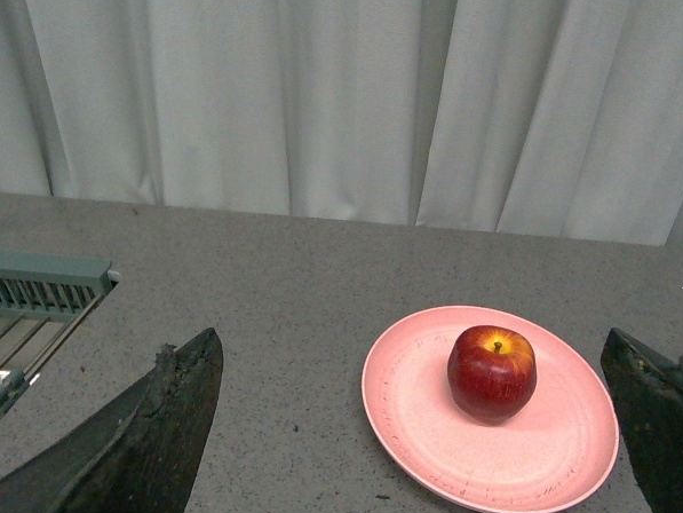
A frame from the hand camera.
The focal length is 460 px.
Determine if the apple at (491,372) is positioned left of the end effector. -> nope
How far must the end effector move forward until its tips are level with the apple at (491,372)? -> Around 199 millimeters forward.
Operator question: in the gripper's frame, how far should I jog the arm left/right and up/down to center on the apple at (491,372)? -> Move the gripper 94 millimeters right and 200 millimeters down.
